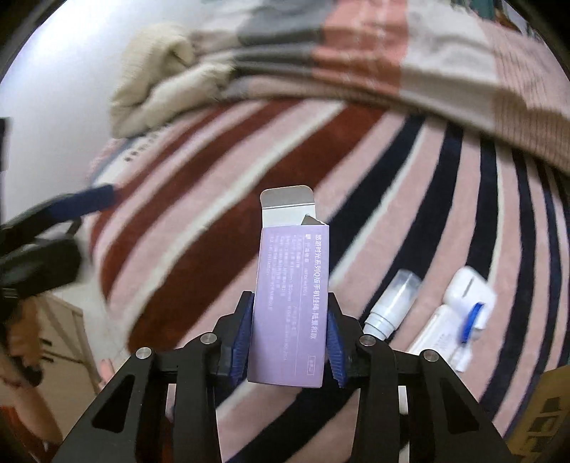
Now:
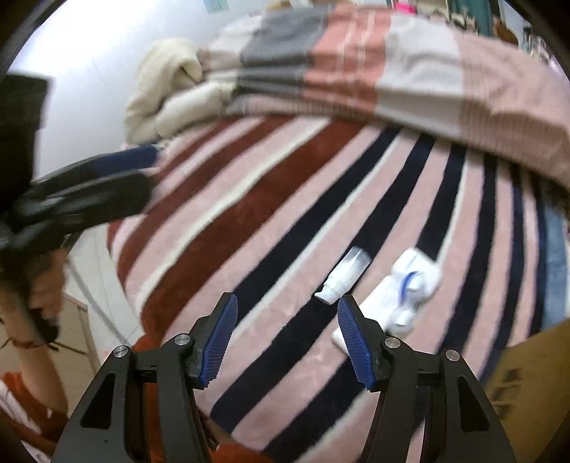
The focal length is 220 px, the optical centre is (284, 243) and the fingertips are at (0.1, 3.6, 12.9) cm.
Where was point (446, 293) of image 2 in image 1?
[498, 319]
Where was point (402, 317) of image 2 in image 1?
[462, 362]
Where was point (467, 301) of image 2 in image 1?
[517, 327]
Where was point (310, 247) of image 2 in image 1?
[343, 268]
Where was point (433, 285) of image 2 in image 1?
[485, 310]
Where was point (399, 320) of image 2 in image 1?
[459, 365]
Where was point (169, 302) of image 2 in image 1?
[156, 340]
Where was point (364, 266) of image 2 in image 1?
[415, 295]
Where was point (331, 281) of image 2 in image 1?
[374, 319]
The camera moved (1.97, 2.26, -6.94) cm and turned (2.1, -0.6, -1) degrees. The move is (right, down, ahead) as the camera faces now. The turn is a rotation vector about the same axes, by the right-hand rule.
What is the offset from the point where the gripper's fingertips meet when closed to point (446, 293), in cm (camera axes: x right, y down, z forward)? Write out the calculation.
Same point in image 1: (498, 319)
Lens distortion: too large to triangulate
Depth by eye ≈ 17.6 cm
Right of the camera ≈ 16.7 cm
Down from the camera ≈ 5.2 cm
Offset = (right, down, depth) - fingertips = (16.7, 5.2, 17.6) - (0.1, 3.6, 12.9) = (16.6, 1.6, 4.7) cm
Would the fingertips close on that exact spot? no
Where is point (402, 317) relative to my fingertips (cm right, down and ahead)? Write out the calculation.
Same point in image 1: (462, 362)
Lens distortion: too large to triangulate
Depth by eye ≈ 15.9 cm
Right of the camera ≈ 10.0 cm
Down from the camera ≈ 6.3 cm
Offset = (right, down, depth) - fingertips = (10.0, 6.3, 15.9) - (0.1, 3.6, 12.9) = (9.9, 2.7, 3.0) cm
Would the fingertips close on that exact spot? no
